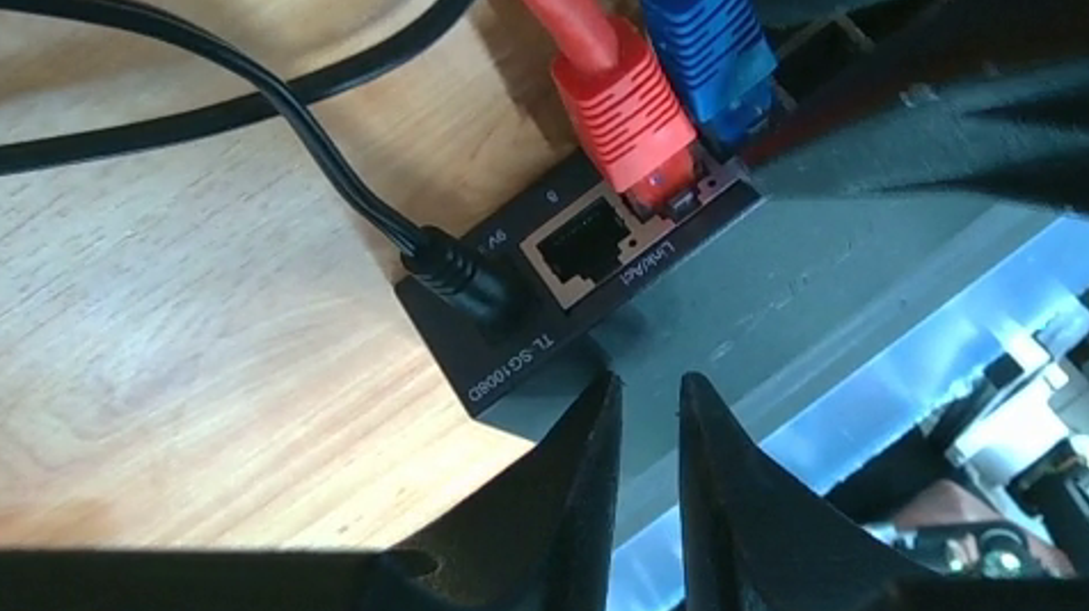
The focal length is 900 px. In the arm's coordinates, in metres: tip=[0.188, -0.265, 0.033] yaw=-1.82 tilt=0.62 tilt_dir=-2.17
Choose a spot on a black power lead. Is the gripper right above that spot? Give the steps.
Black power lead: at (479, 284)
Going straight down, the gripper lands at: (635, 375)
Gap right in the image ≈ -0.017 m
Gap up in the image ≈ 0.036 m
Image right, in the arm's axes = (cos(yaw), sin(yaw)) = (cos(-1.82), sin(-1.82)) = (-0.247, -0.969)
Image up, in the arm's axes = (-sin(yaw), cos(yaw)) = (0.969, -0.247)
Move = gap right × image right + gap up × image up = -0.017 × (-0.247, -0.969) + 0.036 × (0.969, -0.247) = (0.039, 0.008) m
Goal = tip + move = (0.188, -0.265) + (0.039, 0.008) = (0.227, -0.257) m
Length of the move = √(0.039² + 0.008²) = 0.040 m
Lined up (within 0.02 m)? 0.040 ≥ 0.02, so no
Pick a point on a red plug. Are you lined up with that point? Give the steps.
Red plug: at (630, 124)
Going straight down, the gripper lands at: (635, 375)
Gap right in the image ≈ 0.006 m
Gap up in the image ≈ 0.054 m
Image right, in the arm's axes = (cos(yaw), sin(yaw)) = (cos(-1.82), sin(-1.82)) = (-0.247, -0.969)
Image up, in the arm's axes = (-sin(yaw), cos(yaw)) = (0.969, -0.247)
Move = gap right × image right + gap up × image up = 0.006 × (-0.247, -0.969) + 0.054 × (0.969, -0.247) = (0.051, -0.019) m
Goal = tip + move = (0.188, -0.265) + (0.051, -0.019) = (0.239, -0.284) m
Length of the move = √(0.051² + (-0.019)²) = 0.054 m
Lined up (within 0.02 m)? 0.054 ≥ 0.02, so no
